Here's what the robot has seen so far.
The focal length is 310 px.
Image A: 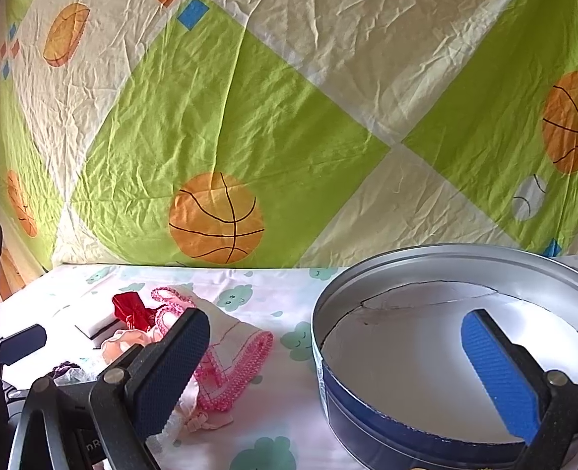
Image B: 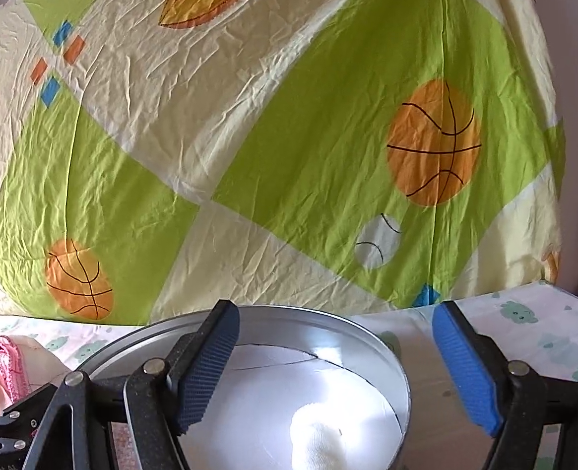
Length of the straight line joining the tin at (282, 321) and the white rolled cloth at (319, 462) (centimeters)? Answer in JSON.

{"estimate_cm": 17.4}

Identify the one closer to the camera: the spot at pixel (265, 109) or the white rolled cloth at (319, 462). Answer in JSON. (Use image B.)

{"estimate": "white rolled cloth at (319, 462)"}

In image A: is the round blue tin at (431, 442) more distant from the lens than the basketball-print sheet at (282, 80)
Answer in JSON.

{"estimate": false}

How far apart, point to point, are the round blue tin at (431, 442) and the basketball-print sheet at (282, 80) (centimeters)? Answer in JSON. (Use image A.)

{"estimate_cm": 37.4}

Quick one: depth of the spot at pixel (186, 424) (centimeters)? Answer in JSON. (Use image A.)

{"estimate_cm": 19.0}

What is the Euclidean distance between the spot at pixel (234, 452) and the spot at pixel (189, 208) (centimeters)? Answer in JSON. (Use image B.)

{"estimate_cm": 28.1}

